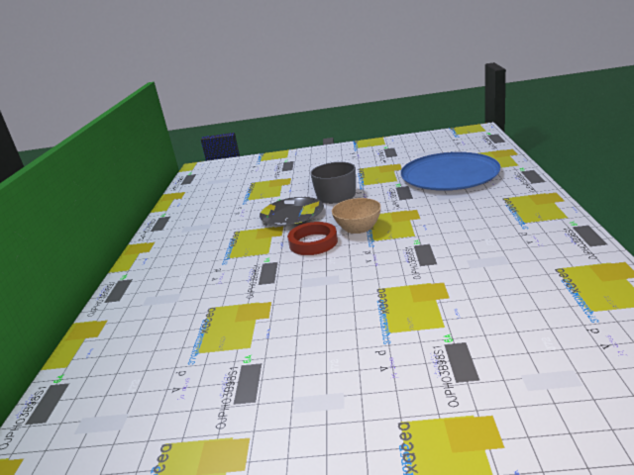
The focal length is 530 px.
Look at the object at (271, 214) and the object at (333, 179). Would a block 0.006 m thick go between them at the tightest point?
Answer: Yes.
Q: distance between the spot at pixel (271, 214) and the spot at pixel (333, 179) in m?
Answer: 0.165 m.
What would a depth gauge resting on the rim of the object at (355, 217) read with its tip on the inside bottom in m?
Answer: 0.041 m.
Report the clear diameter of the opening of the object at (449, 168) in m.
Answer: 0.234 m.
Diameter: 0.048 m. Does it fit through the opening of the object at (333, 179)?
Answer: Yes.
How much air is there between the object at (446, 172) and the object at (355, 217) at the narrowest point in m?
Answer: 0.158 m.
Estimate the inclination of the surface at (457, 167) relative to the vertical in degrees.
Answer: 90 degrees.
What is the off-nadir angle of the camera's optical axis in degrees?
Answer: 63 degrees.
